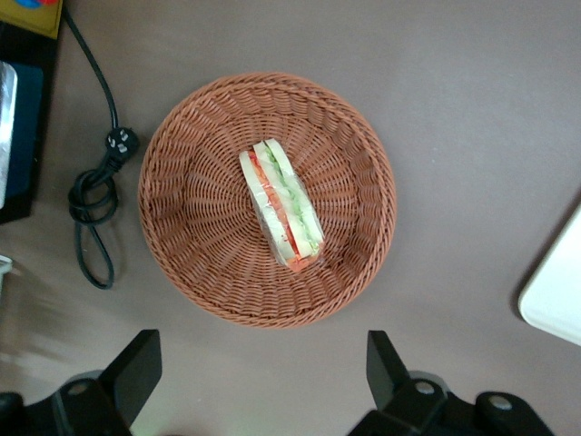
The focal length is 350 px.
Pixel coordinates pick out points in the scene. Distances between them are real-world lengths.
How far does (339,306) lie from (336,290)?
19 millimetres

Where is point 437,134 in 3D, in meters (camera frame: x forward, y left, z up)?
(0.411, -0.169, 0.103)

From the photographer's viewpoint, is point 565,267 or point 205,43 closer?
point 205,43

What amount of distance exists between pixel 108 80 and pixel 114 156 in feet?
0.305

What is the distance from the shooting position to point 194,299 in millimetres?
430

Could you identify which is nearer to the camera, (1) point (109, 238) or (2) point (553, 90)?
(2) point (553, 90)

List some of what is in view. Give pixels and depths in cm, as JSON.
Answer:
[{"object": "sandwich", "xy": [282, 204], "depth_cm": 35.2}, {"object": "basket", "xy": [200, 272], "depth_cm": 44.9}]

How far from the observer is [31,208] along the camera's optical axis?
479 millimetres

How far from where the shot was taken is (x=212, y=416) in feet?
1.787

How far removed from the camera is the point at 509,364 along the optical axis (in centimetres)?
47.8

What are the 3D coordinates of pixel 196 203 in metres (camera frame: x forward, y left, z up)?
(0.442, 0.121, 0.024)

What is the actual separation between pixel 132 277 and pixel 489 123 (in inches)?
19.71

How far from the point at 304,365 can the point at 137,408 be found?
1.351 ft

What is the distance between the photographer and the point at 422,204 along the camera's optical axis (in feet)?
1.423

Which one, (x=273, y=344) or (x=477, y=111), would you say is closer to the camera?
(x=477, y=111)

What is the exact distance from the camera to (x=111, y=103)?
430mm

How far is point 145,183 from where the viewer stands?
396mm

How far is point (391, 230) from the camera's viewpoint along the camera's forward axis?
38.5 cm
